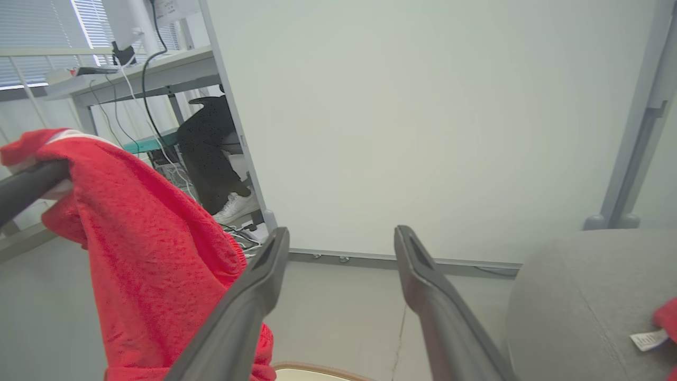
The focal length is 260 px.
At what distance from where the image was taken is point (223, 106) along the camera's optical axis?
1.409 metres

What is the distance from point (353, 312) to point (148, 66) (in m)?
1.072

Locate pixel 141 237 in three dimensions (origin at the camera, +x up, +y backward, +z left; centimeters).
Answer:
(-1.6, -16.5, 12.7)

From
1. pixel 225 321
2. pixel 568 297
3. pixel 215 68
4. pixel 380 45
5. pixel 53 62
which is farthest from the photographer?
pixel 53 62

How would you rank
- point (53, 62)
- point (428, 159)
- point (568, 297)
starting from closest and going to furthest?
point (568, 297) < point (428, 159) < point (53, 62)

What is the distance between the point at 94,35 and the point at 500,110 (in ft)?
10.687

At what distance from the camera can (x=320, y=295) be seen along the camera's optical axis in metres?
0.875

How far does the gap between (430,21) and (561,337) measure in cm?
62.7

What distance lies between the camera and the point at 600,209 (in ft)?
2.052

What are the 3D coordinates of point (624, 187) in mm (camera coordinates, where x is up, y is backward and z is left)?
(60, -588, -682)

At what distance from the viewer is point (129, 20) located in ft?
2.940

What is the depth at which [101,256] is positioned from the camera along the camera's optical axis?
0.160 metres

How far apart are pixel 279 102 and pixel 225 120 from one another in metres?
0.860

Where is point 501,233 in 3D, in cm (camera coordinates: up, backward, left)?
(-6.1, -73.2, -46.2)

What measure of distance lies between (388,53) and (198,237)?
60.9 cm

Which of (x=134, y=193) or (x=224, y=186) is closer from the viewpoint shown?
(x=134, y=193)

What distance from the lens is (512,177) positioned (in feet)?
2.144

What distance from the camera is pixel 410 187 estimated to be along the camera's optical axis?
2.452ft

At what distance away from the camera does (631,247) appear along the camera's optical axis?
0.349 meters

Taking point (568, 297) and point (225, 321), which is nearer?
point (225, 321)

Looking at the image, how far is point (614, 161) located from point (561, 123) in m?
0.155

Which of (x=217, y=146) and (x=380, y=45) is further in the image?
(x=217, y=146)

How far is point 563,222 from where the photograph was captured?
0.668 metres
